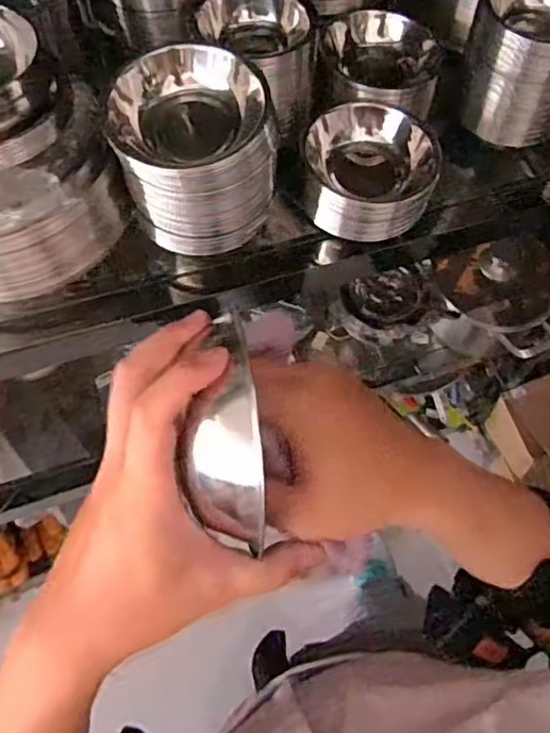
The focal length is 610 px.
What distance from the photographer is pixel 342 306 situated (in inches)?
39.81

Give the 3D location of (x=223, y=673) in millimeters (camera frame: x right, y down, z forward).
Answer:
(-55, 340, 799)

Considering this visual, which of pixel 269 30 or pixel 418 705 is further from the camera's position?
pixel 269 30

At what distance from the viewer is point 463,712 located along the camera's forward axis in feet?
1.077

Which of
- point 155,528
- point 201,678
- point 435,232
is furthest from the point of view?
point 435,232

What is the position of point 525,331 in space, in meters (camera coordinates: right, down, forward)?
(0.423, -0.067, 1.011)

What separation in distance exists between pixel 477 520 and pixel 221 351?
18.2 centimetres

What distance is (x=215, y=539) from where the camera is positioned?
0.320 metres

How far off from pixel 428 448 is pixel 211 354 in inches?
5.70

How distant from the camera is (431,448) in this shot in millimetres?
364

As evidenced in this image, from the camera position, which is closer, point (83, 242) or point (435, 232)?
point (83, 242)

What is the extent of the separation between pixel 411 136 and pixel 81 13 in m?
0.375

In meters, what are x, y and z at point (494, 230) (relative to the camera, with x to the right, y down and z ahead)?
(0.357, -0.227, 0.947)

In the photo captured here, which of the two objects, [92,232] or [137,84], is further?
[92,232]

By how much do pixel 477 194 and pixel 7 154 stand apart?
2.327 feet

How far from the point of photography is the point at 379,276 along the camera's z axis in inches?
39.79

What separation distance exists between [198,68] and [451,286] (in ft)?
2.224

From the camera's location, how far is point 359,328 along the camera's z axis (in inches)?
39.46

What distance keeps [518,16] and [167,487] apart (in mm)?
569

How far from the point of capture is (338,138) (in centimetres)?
55.0

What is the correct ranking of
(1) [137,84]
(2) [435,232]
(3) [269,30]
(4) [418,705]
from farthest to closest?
(2) [435,232] → (3) [269,30] → (1) [137,84] → (4) [418,705]

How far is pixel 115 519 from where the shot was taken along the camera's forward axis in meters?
0.307

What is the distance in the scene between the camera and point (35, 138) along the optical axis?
1.588ft
